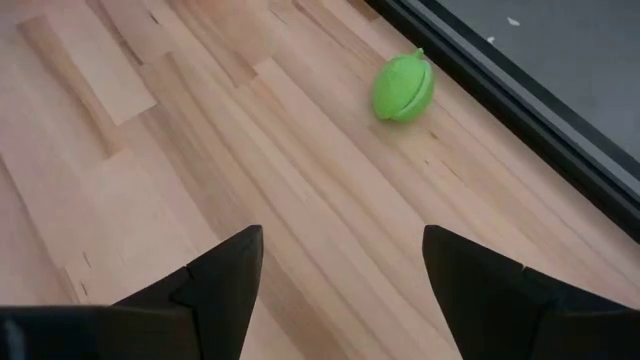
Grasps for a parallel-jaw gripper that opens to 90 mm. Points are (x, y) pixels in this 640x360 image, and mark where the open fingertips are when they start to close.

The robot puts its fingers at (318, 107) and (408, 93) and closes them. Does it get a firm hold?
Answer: No

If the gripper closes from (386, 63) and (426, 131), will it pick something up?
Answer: Yes

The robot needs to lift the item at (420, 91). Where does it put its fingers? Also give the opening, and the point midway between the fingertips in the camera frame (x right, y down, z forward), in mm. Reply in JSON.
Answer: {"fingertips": [[361, 85], [435, 113]], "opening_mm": 75, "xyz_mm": [76, -80, 308]}

